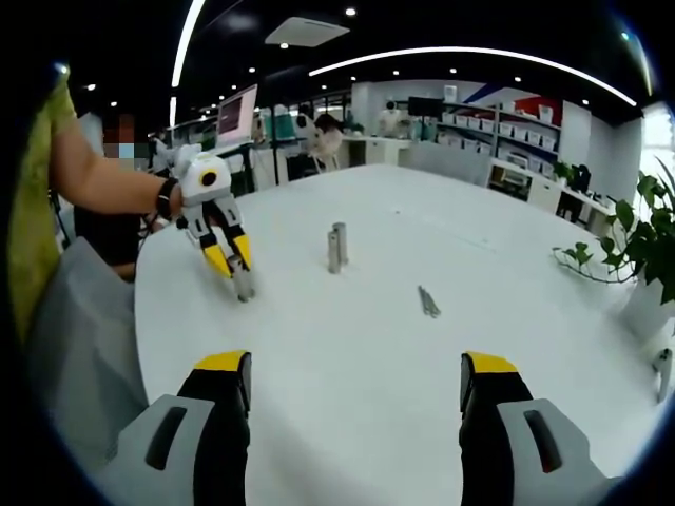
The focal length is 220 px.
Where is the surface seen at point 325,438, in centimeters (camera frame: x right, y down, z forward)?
(-1.9, 14.7, 13.8)

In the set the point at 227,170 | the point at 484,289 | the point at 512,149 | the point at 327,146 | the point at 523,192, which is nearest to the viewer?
the point at 227,170

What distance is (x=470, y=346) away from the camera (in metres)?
0.210

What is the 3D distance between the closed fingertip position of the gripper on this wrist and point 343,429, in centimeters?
8.3

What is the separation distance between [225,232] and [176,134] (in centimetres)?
603.0

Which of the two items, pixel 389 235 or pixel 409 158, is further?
pixel 409 158

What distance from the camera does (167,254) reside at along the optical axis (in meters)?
0.377

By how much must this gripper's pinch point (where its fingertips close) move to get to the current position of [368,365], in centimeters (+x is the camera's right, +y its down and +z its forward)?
(1.6, 4.4, 7.6)

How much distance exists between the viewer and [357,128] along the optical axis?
3.935m

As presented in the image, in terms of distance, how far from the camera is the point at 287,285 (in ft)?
1.003

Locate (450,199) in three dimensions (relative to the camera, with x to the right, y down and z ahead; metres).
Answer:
(0.327, -0.185, 0.649)

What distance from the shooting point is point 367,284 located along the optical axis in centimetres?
30.8

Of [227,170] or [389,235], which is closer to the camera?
[227,170]

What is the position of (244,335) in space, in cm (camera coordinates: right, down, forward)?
(-12.0, 9.0, 22.6)

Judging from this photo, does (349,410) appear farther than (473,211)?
No

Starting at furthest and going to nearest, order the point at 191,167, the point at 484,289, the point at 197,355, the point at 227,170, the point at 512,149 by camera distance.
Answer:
the point at 512,149
the point at 484,289
the point at 227,170
the point at 191,167
the point at 197,355

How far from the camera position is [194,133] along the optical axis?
3.966 metres

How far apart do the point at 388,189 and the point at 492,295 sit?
52.1cm

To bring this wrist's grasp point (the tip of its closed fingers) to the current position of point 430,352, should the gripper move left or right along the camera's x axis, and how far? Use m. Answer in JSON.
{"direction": "right", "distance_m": 0.082}

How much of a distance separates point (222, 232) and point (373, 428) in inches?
18.93

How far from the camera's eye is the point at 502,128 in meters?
3.297

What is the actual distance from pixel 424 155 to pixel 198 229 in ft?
3.697

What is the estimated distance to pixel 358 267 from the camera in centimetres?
34.1

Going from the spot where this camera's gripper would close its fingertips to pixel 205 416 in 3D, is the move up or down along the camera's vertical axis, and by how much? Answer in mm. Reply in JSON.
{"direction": "up", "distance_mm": 16}

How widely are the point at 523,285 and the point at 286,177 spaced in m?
2.275

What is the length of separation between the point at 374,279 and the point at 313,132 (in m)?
2.335

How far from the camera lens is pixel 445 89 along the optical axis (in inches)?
150.99
